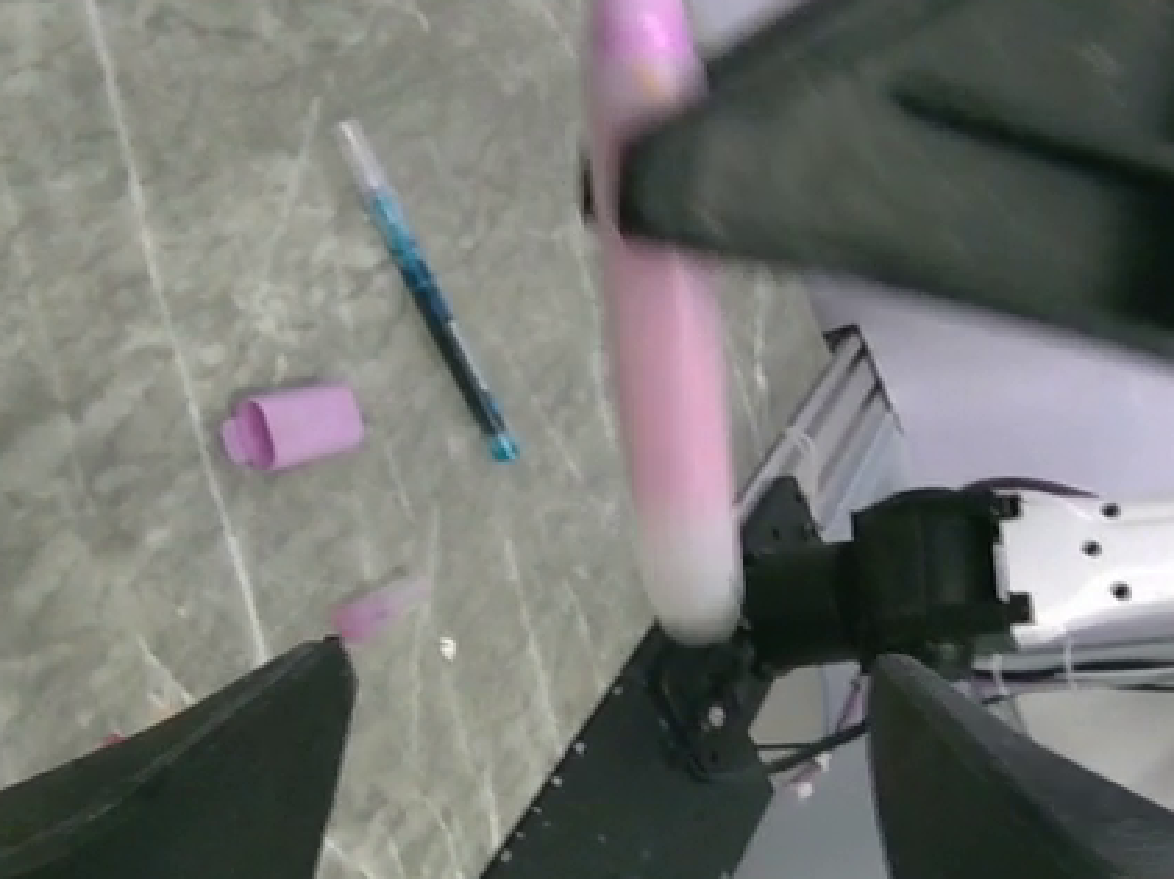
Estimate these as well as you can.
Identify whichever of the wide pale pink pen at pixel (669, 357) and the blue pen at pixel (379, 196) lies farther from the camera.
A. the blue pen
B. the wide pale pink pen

A

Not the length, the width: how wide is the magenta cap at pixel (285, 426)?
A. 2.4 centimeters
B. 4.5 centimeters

A

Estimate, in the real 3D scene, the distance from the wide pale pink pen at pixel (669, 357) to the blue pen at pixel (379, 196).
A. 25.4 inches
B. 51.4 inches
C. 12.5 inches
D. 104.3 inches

C

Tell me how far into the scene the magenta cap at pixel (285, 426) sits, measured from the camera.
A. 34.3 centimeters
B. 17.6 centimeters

A

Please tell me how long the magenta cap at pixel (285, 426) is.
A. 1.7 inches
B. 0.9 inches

A

